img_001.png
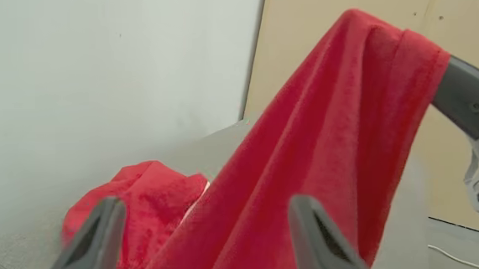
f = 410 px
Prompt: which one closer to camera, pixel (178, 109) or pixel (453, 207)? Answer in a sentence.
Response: In the depth comparison of pixel (178, 109) and pixel (453, 207), the closer one is pixel (178, 109).

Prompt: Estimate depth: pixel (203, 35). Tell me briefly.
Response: The range from the camera to pixel (203, 35) is 1.36m.

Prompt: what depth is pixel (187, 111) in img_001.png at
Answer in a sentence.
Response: Along the camera's viewing axis, pixel (187, 111) in img_001.png is 1.39m out.

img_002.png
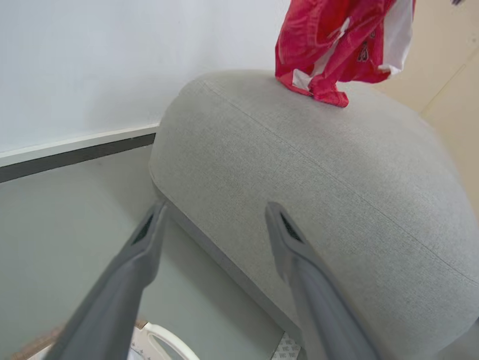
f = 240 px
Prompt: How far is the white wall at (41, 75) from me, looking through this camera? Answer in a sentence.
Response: Relative to the camera, the white wall at (41, 75) sits at a depth of 0.39m.

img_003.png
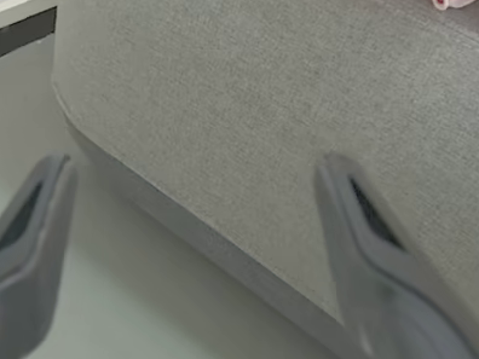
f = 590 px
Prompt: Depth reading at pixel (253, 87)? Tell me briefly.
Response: From the lens, pixel (253, 87) is about 0.38m away.

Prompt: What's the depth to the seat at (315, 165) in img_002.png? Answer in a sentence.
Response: The distance from the camera to the seat at (315, 165) in img_002.png is 0.35m.

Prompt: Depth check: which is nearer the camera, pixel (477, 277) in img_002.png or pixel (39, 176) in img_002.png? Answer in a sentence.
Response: Looking at pixel (477, 277) in img_002.png and pixel (39, 176) in img_002.png, what sits nearer the lens is pixel (477, 277) in img_002.png.

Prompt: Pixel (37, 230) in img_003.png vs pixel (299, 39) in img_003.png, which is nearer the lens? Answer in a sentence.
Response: Looking at pixel (37, 230) in img_003.png and pixel (299, 39) in img_003.png, what sits nearer the lens is pixel (37, 230) in img_003.png.

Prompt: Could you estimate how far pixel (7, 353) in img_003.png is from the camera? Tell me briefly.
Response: Pixel (7, 353) in img_003.png is at a depth of 0.08m.

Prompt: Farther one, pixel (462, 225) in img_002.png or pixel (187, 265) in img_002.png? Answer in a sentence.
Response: Of pixel (462, 225) in img_002.png and pixel (187, 265) in img_002.png, the more distant from the viewpoint is pixel (187, 265) in img_002.png.

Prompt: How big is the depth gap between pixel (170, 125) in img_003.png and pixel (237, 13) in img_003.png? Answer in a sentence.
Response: Measured from the camera, pixel (170, 125) in img_003.png sits behind pixel (237, 13) in img_003.png by 0.06m.

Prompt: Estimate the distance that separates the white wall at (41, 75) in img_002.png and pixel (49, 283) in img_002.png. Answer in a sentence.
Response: The distance from the white wall at (41, 75) in img_002.png to pixel (49, 283) in img_002.png is 0.36m.

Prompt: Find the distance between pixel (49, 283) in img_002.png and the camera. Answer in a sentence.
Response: The distance from the camera to pixel (49, 283) in img_002.png is 0.35m.

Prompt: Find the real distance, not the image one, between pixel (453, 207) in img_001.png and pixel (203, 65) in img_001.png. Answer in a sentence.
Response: The Euclidean distance from pixel (453, 207) in img_001.png to pixel (203, 65) in img_001.png measures 1.06m.

